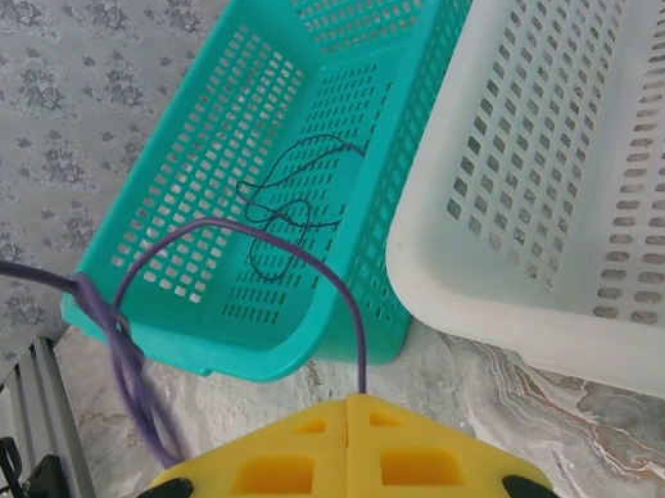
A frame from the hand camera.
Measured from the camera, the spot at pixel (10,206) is 56.7 cm away.
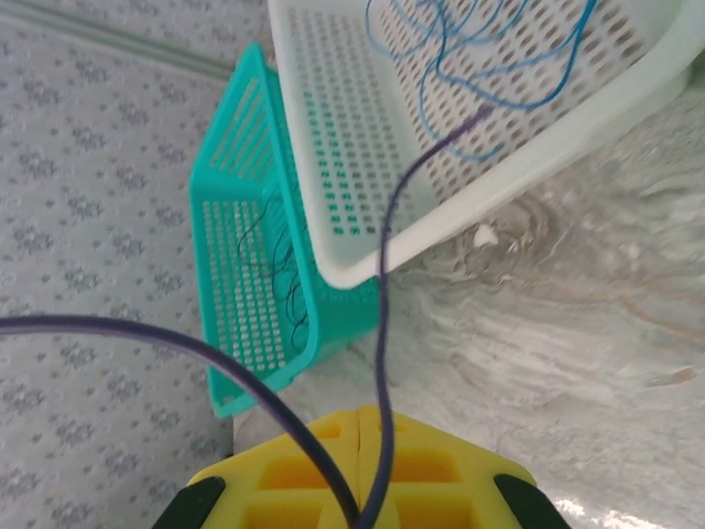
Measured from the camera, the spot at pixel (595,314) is 26.1 cm away.
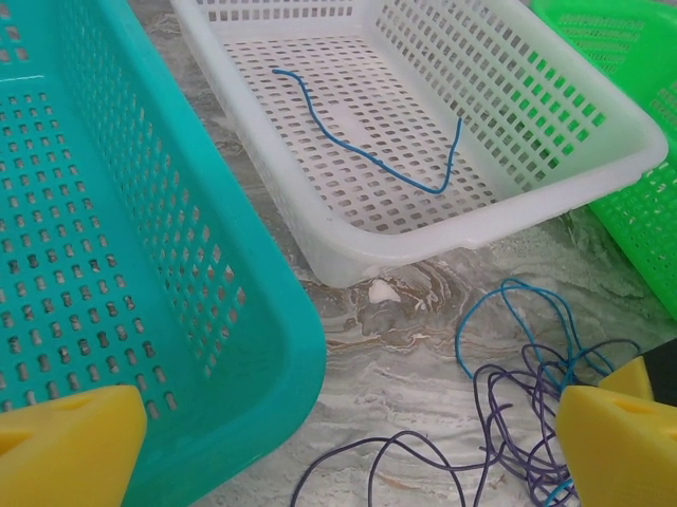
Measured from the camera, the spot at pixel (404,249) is 16.5 cm away.
